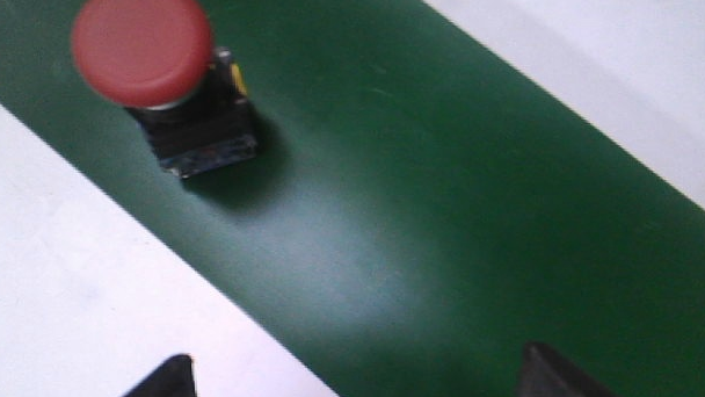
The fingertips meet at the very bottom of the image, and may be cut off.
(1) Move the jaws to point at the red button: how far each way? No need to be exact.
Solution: The move is 58 mm left and 66 mm up.
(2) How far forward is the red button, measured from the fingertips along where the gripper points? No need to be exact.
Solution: 58 mm more.
